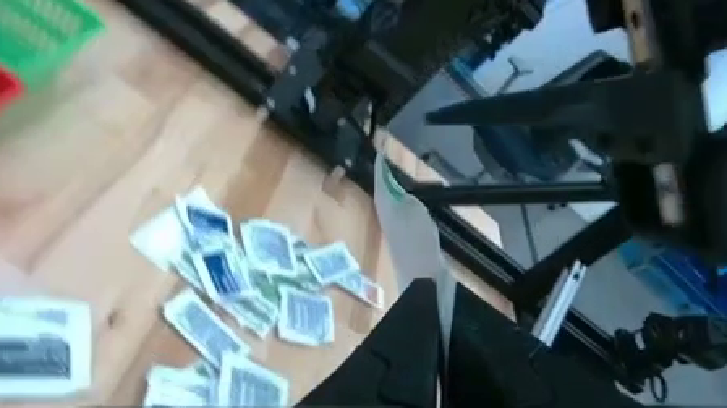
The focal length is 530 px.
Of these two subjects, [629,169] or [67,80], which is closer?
[629,169]

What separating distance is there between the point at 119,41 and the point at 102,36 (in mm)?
16

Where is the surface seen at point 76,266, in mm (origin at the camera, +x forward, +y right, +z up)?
(331, -177, -39)

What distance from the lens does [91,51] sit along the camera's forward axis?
1.550 feet

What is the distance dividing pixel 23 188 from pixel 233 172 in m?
0.18

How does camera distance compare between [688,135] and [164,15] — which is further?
[164,15]

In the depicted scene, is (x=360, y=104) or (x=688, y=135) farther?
(x=360, y=104)

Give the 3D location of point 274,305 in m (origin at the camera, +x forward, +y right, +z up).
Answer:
(0.416, -0.070, -0.080)

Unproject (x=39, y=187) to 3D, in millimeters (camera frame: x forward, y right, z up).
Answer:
(351, -211, 11)

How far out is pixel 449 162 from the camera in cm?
315.5

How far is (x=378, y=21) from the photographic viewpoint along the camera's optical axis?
0.53 meters

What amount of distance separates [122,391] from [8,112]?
0.703ft

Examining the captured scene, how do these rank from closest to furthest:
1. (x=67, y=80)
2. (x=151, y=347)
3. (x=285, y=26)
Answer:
1. (x=151, y=347)
2. (x=67, y=80)
3. (x=285, y=26)

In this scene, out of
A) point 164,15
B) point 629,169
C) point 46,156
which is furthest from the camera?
point 164,15

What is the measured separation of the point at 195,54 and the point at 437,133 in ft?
8.78

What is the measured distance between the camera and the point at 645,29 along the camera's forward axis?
0.566 feet

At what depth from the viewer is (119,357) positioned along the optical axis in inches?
12.22

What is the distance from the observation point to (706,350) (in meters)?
0.69

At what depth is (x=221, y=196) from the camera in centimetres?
46.0

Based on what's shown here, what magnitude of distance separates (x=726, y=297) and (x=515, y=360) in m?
5.52

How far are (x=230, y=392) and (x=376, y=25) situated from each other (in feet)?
1.21

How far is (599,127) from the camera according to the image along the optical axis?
16.8 cm

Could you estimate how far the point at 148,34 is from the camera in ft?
1.79
